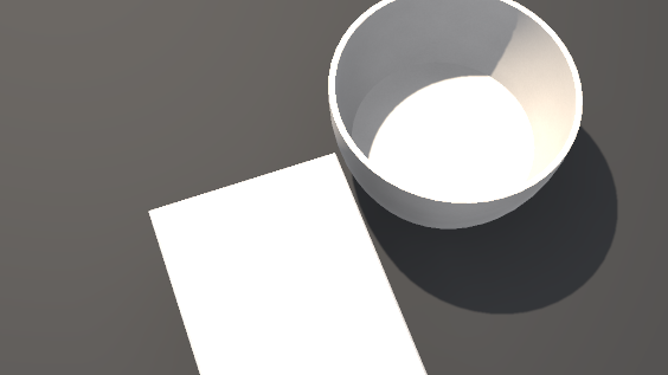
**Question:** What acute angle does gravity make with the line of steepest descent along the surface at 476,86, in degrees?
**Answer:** 90°.

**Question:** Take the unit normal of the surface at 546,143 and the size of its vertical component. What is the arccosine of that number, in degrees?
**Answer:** 73°.

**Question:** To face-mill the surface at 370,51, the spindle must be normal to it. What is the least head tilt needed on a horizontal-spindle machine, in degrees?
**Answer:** 11°.

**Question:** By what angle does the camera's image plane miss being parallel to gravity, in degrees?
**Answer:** 64°.

